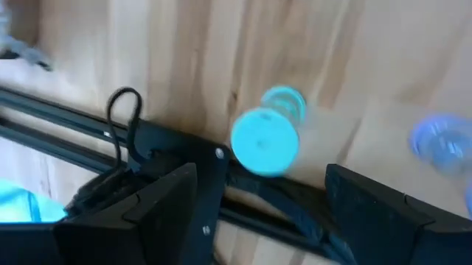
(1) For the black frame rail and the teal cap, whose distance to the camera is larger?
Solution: The black frame rail
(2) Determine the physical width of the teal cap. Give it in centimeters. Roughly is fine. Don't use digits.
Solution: Four centimetres
